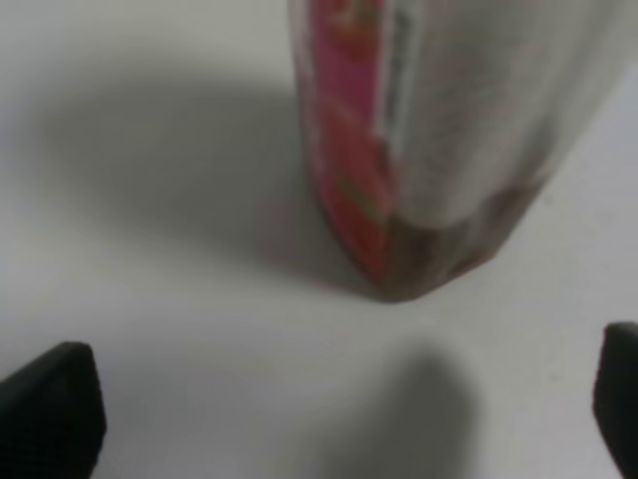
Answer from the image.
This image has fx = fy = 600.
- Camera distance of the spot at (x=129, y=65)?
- 18.3 centimeters
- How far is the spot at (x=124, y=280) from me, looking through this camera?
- 14.8 centimeters
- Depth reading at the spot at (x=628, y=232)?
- 15.2 centimeters
